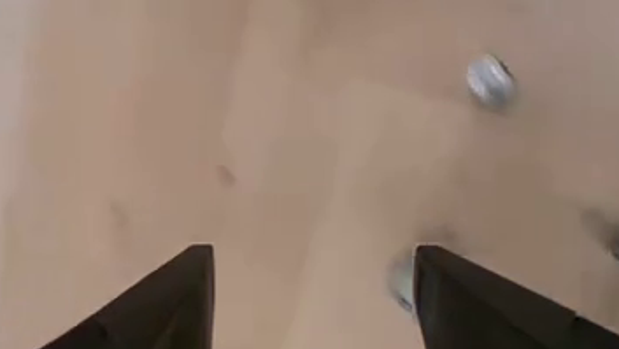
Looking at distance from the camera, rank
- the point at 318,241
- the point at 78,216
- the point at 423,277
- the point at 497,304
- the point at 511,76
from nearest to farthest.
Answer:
the point at 497,304 → the point at 423,277 → the point at 511,76 → the point at 318,241 → the point at 78,216

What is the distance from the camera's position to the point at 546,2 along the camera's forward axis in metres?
0.183

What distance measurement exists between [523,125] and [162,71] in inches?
5.33

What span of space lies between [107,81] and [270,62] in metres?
0.073

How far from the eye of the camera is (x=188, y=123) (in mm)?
222

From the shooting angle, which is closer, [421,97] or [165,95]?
[421,97]

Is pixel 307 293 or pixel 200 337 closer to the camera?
pixel 200 337

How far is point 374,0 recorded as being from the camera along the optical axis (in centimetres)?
19.8

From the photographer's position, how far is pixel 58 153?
0.241m

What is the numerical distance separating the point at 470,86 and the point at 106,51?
145mm

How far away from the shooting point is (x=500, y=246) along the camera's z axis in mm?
192

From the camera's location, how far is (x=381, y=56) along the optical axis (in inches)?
7.83

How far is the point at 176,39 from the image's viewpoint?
0.725 feet

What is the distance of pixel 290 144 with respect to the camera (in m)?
0.211

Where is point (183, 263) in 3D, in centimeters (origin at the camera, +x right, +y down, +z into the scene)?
(-2.1, 1.5, 9.4)

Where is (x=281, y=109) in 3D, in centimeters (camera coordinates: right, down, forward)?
(-1.1, -2.4, 21.1)

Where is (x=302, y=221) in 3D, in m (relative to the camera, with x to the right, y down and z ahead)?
(-0.003, 0.018, 0.212)

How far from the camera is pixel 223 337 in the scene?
0.225 meters

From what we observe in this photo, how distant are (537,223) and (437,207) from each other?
32mm

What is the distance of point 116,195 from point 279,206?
2.86 inches

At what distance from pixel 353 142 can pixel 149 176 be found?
0.280 feet

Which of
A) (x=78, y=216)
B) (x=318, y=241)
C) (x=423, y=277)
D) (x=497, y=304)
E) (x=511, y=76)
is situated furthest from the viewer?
(x=78, y=216)

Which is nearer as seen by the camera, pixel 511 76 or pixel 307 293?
pixel 511 76
